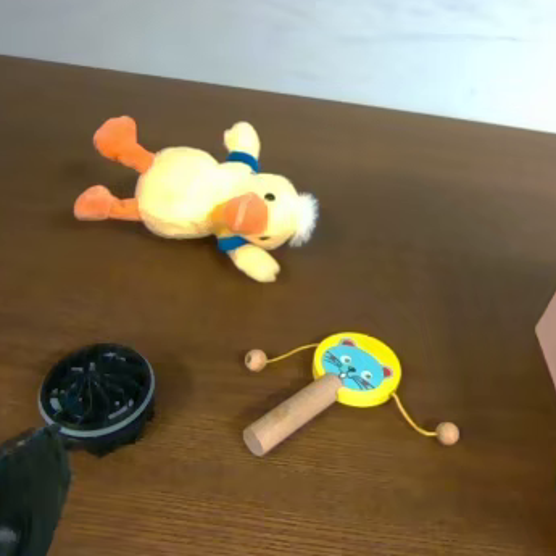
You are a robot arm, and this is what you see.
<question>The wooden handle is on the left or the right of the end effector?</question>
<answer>left</answer>
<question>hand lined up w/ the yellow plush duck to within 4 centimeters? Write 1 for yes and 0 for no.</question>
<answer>0</answer>
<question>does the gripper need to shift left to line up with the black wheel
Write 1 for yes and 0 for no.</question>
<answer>1</answer>
